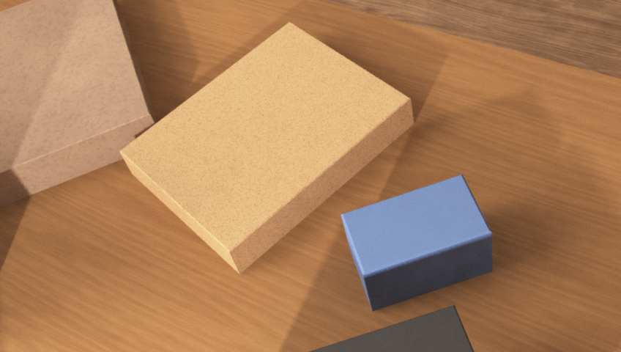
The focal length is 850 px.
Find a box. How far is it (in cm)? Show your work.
Location: (267, 143)
Opposite edges: (176, 215), (353, 62)
Span in the image = sqrt((353 - 176)^2 + (215 - 62)^2) = 234 px
Physical span: about 17.4 cm
Distance from the camera = focal length * physical span / span in the image = 850 * 17.4 / 234 = 63.2 cm
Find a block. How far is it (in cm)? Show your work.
Location: (419, 242)
Opposite edges: (355, 263), (485, 220)
Span in the image = sqrt((485 - 355)^2 + (263 - 220)^2) = 137 px
Physical span: about 8.3 cm
Distance from the camera = focal length * physical span / span in the image = 850 * 8.3 / 137 = 51.5 cm
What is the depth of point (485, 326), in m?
0.523
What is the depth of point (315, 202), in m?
0.595
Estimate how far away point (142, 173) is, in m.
0.615
